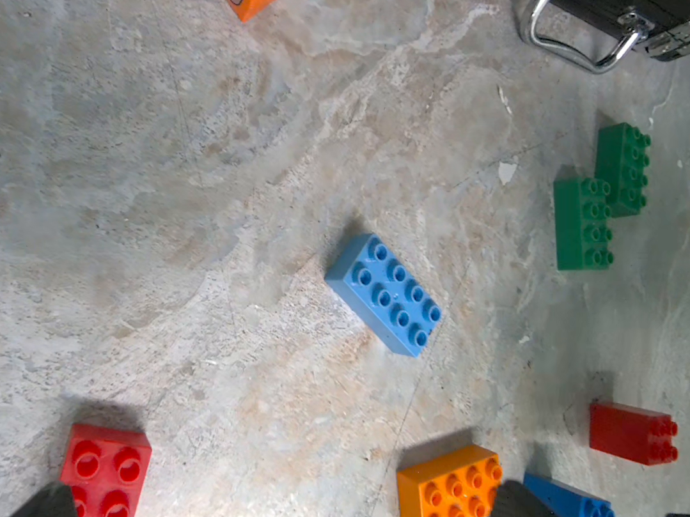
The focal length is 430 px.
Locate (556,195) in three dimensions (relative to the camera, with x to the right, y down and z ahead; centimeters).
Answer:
(15.6, -4.5, 35.5)

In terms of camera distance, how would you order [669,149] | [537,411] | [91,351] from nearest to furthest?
[91,351] < [537,411] < [669,149]

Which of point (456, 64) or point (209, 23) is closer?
point (209, 23)

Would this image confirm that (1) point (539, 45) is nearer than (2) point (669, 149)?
Yes

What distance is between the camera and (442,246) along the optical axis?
29.0 cm

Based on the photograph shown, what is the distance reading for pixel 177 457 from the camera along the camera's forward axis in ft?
0.63

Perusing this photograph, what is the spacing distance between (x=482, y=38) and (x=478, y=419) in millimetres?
245

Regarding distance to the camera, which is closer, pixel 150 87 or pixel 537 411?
pixel 150 87

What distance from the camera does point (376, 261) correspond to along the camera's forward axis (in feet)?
0.76

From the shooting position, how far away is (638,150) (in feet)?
1.24

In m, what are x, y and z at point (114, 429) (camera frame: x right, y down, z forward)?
(-0.102, 0.070, 0.177)

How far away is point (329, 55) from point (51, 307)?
0.623 feet

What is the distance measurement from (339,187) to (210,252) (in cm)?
8.4

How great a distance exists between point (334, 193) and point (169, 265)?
0.10 metres

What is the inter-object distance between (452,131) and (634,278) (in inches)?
8.99

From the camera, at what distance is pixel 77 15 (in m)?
0.17

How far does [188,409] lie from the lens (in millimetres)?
195

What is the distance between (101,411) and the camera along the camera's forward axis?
0.17m

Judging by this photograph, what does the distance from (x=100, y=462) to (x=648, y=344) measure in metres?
0.44

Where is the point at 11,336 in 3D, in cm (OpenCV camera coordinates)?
(-13.5, 3.0, 15.6)

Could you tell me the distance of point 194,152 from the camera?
0.20 m

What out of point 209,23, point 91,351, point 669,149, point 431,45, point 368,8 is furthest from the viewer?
point 669,149

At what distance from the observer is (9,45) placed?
0.16 meters
